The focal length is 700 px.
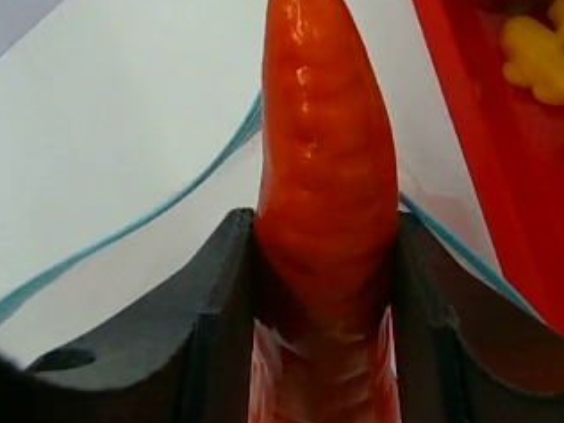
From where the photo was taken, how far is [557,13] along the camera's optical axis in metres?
0.340

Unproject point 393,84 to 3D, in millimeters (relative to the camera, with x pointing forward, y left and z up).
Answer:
(405, -66, 75)

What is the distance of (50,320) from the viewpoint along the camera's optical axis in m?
0.489

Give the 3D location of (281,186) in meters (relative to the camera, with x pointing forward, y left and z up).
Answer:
(0.119, 0.000, 0.004)

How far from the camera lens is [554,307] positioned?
263 millimetres

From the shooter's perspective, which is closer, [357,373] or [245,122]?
[357,373]

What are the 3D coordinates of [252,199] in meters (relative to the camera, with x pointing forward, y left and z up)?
(0.432, 0.017, 0.008)

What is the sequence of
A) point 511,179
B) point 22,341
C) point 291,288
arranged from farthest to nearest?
1. point 22,341
2. point 511,179
3. point 291,288

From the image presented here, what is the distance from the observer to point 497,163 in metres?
0.278

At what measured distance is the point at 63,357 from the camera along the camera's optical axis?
7.9 centimetres

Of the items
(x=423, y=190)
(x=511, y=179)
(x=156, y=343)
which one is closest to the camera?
(x=156, y=343)

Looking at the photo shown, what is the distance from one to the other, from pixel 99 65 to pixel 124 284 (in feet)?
0.597

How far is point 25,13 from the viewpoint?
1.931ft

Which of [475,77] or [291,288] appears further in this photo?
[475,77]

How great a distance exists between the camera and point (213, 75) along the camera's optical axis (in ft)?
1.572

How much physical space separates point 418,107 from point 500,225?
0.448 feet

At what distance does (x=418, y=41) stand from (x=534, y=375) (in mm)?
361

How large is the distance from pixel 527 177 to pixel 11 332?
365 millimetres

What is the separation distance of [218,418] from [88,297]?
0.394 m

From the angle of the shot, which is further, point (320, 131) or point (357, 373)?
point (357, 373)

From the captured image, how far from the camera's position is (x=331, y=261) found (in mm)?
122

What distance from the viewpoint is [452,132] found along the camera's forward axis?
377 mm

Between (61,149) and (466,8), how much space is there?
0.326 m
